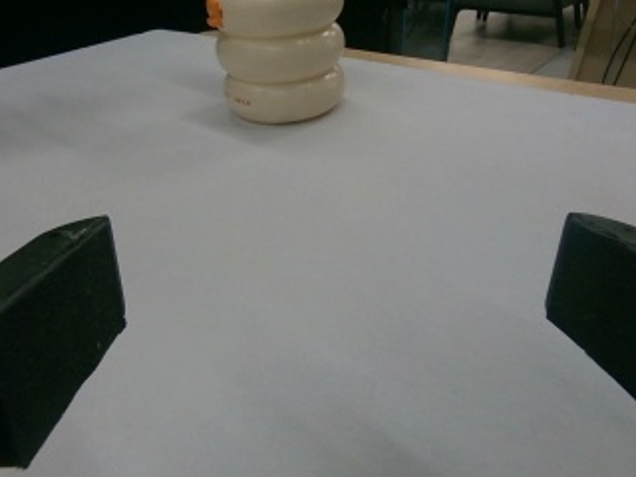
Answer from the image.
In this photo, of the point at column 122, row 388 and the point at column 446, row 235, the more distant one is the point at column 446, row 235.
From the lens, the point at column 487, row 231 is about 22.2 centimetres away.
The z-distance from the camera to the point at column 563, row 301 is 8.8 centimetres.
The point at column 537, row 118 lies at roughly 32.9 centimetres from the camera.
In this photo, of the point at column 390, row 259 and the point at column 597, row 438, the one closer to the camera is the point at column 597, row 438.
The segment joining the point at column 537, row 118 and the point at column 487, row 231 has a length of 15.9 centimetres.
